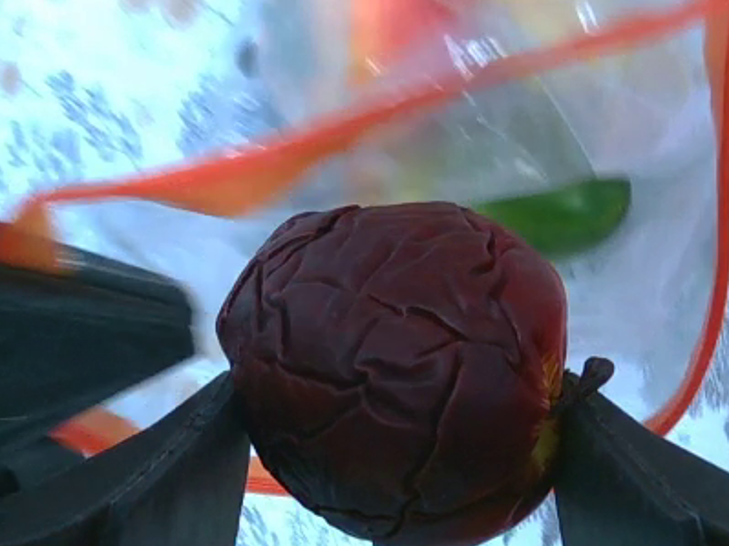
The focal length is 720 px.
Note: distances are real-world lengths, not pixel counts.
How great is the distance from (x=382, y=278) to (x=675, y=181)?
0.582 feet

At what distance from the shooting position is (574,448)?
10.8 cm

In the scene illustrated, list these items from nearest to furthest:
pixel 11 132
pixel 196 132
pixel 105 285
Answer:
pixel 105 285 → pixel 196 132 → pixel 11 132

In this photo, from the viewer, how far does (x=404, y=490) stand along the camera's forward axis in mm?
108

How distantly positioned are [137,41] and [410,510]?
14.94 inches

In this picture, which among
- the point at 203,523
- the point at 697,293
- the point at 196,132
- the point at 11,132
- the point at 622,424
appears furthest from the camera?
the point at 11,132

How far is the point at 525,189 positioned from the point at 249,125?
17.7 centimetres

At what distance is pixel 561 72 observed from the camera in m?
0.257

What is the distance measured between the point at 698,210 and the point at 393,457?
190 mm

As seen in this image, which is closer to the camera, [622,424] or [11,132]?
[622,424]

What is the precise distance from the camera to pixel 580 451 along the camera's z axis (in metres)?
0.105

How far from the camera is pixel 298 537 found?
109 millimetres

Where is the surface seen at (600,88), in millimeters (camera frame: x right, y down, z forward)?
(84, -66, 252)

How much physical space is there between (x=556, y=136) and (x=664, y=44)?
49 millimetres

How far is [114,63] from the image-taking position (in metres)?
0.434

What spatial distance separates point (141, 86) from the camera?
422mm

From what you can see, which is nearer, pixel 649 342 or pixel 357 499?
pixel 357 499

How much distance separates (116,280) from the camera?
139 mm

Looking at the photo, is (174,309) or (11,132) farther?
(11,132)

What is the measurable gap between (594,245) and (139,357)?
0.165 meters

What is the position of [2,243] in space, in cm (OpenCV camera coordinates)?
(-6.2, -0.5, 12.7)

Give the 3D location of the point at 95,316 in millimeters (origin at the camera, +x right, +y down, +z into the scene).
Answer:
(-49, 8, 134)

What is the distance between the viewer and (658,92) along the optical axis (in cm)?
24.7
